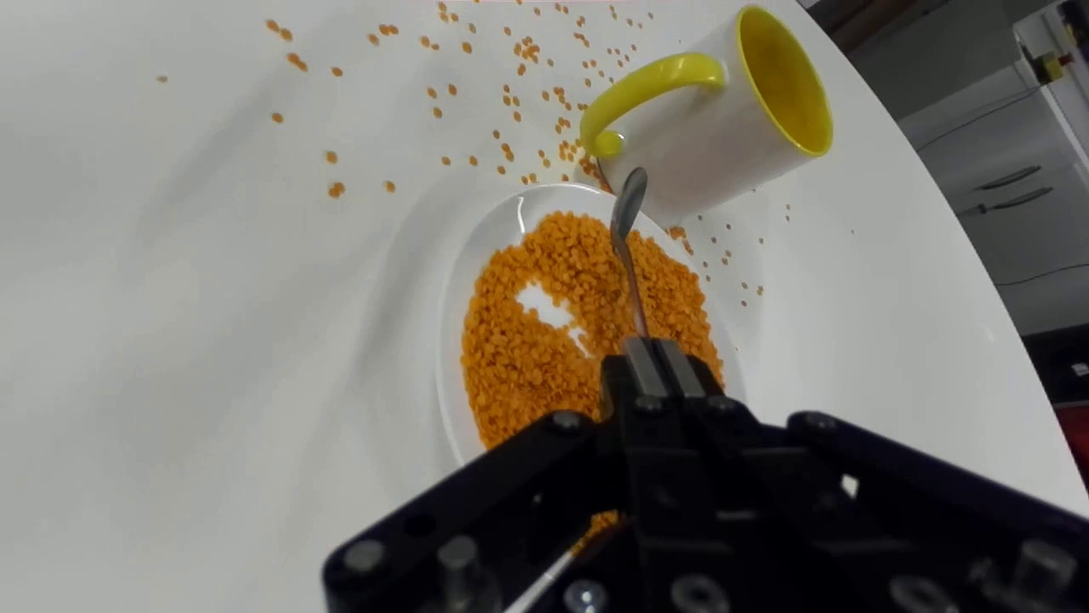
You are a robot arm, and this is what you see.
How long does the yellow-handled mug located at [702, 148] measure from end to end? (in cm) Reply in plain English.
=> At full length, the yellow-handled mug located at [702, 148] measures close to 12.4 cm.
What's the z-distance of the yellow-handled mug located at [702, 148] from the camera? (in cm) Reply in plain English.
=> The z-distance from the camera to the yellow-handled mug located at [702, 148] is 28.4 cm.
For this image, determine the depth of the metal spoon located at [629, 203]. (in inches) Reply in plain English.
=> The range from the camera to the metal spoon located at [629, 203] is 9.7 in.
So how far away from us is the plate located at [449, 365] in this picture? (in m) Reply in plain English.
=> Measured from the camera, the plate located at [449, 365] is 0.216 m away.
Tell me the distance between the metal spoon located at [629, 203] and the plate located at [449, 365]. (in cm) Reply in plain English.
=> The straight-line distance between the metal spoon located at [629, 203] and the plate located at [449, 365] is 10.2 cm.
